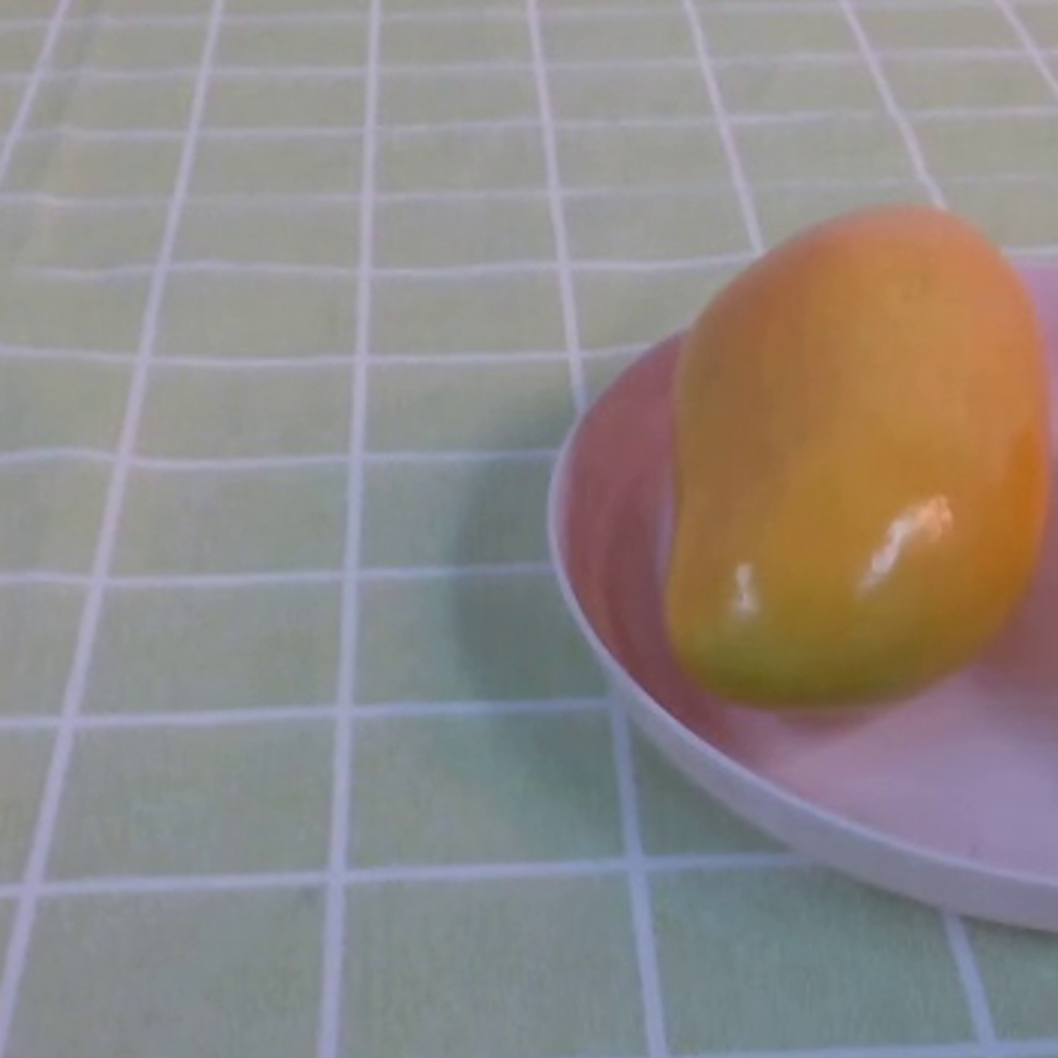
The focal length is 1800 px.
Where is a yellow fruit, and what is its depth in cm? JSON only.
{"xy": [861, 400], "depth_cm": 28.4}
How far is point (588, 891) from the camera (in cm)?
28.5
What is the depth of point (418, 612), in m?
0.34
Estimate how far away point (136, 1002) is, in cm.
26.9
